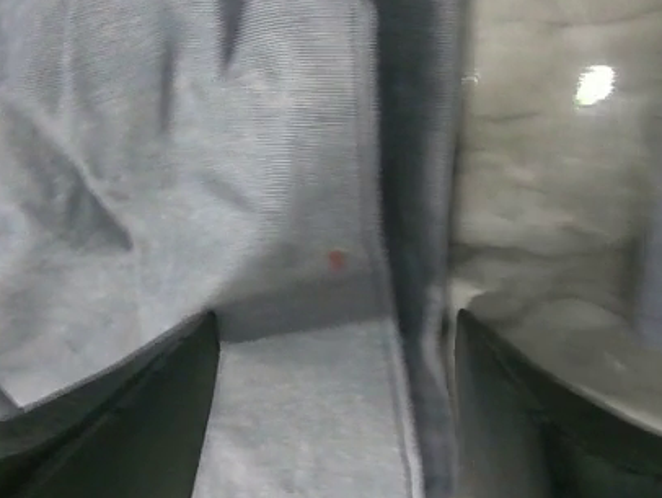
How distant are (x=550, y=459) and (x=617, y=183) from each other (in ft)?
0.192

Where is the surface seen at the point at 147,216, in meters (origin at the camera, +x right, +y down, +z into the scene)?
(-0.043, -0.008, 0.153)

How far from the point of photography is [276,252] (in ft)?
0.445

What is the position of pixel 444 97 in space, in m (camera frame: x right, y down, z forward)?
(0.021, -0.029, 0.120)

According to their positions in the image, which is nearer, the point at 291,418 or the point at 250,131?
the point at 250,131

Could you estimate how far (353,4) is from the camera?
0.105 meters

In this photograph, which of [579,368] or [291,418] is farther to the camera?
[291,418]

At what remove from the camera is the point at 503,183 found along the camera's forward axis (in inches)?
4.84

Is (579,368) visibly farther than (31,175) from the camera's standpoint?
No

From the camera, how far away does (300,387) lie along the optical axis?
0.160 metres

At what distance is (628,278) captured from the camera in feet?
0.384

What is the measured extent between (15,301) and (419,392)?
0.115 meters

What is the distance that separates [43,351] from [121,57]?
0.336ft

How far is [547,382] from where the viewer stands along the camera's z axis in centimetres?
9.7

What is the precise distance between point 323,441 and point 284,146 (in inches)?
3.24

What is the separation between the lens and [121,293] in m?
0.171

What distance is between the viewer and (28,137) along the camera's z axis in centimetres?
15.7
